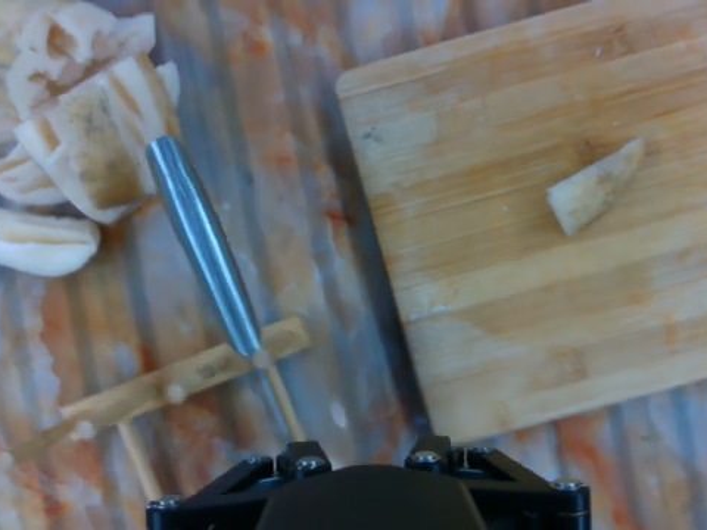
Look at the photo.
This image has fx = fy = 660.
### Give me the depth of the spot at [102, 142]. (in centimeters) Just the number.
36.2

### How far away does the spot at [357, 374] sit from the point where this was shot, in centimeters? Just the number.
42.1

### How far is it from the spot at [102, 142] over to the spot at [124, 89], in centimeters? Just the number.
4.1

### What is the depth value of the spot at [16, 267], in centimeters? Just the number.
41.5

### I want to know how far the spot at [427, 236] is from the camera. (in centimeters) Just the number.
40.3

### Order the spot at [183, 192] and the spot at [167, 97] by distance to the camera: which is closest?
spot at [183, 192]

### How far is the spot at [124, 89] from where the picture was taken, in centimeters? Just the number.
38.4

### How far are the spot at [357, 374] and the spot at [167, 97] from each other, in centimeters? Just the number.
20.5

